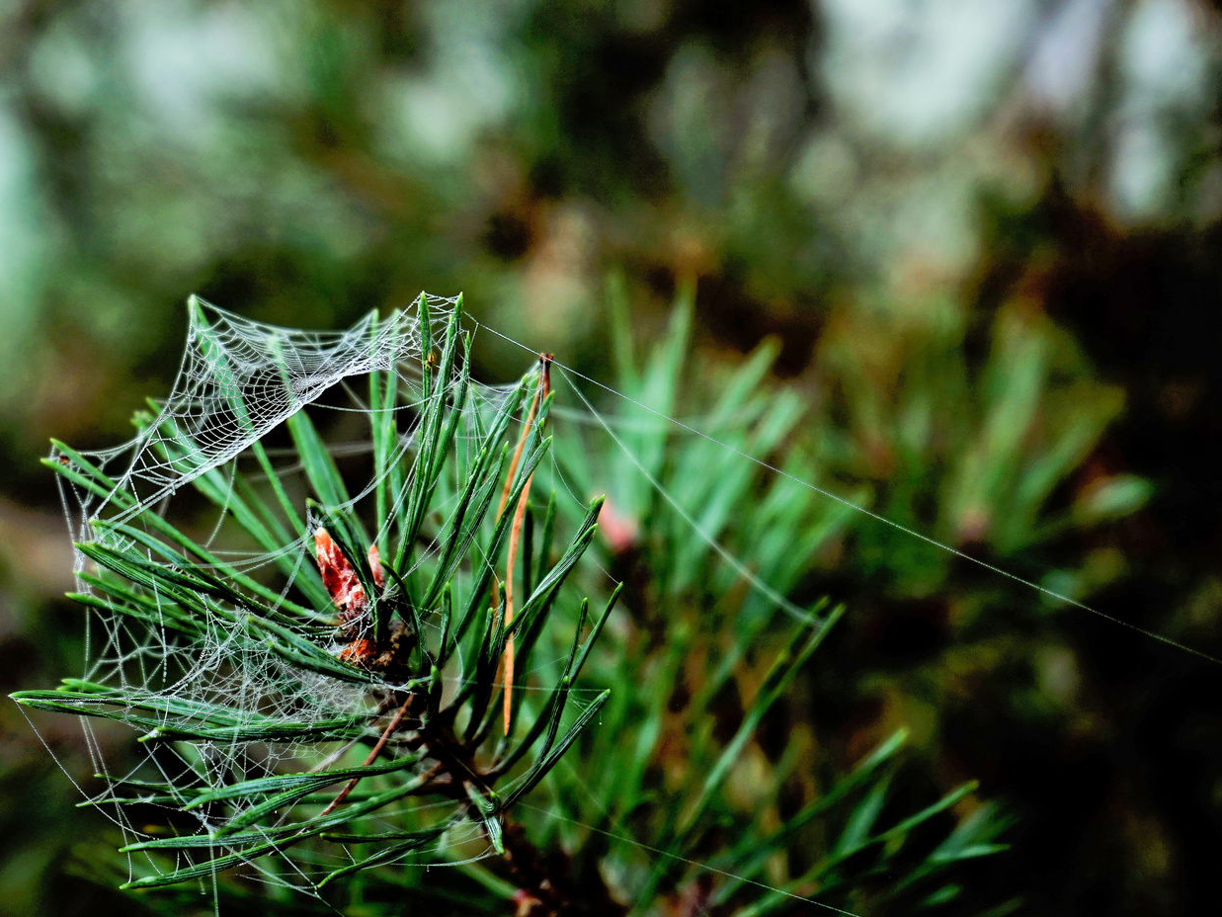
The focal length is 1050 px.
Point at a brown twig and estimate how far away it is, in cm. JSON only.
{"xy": [370, 756], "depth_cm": 10.8}
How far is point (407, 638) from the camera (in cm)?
11.3
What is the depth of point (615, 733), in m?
0.148
